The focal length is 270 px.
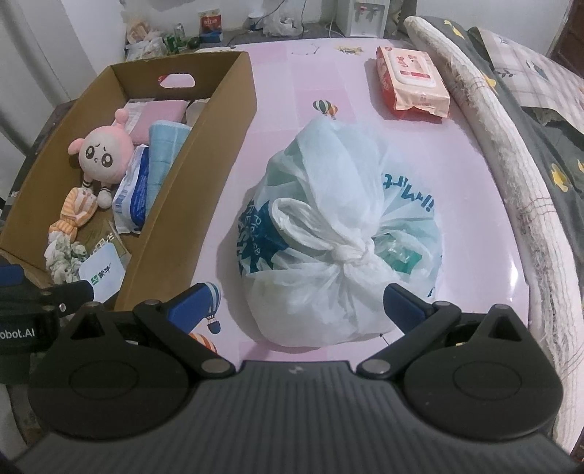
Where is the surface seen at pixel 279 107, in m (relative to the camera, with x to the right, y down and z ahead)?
(-0.027, -0.194, 0.401)

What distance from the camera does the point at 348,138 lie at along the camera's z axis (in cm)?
26.1

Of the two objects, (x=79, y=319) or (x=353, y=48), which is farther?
(x=353, y=48)

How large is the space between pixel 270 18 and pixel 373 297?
1.76m

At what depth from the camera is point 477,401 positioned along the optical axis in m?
0.04

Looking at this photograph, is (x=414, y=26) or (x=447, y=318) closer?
(x=447, y=318)

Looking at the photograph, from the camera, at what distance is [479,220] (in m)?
0.31

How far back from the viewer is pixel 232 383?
5.1 cm

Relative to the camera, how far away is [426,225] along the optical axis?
0.800 ft

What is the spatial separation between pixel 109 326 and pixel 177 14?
76.31 inches

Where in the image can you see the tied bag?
(339, 233)

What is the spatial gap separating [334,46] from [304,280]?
533 millimetres

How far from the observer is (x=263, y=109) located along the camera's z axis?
0.40 meters

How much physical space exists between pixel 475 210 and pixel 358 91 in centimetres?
27.4

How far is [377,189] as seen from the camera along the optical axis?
0.777 ft

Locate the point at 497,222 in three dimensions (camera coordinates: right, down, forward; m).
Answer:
(0.285, -0.010, 0.306)

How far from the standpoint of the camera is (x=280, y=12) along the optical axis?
1.31m
